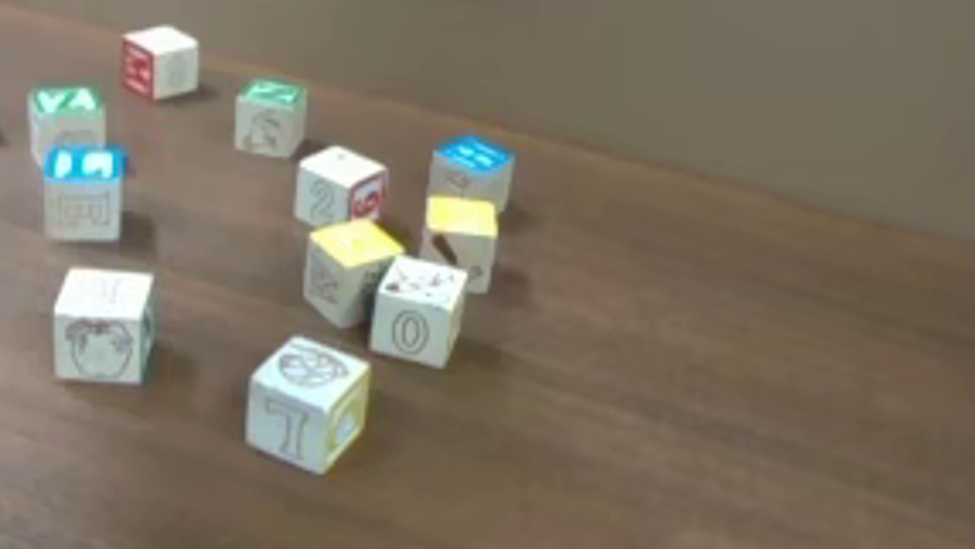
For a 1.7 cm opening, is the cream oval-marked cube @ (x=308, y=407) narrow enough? no
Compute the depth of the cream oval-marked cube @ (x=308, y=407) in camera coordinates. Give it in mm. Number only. 356
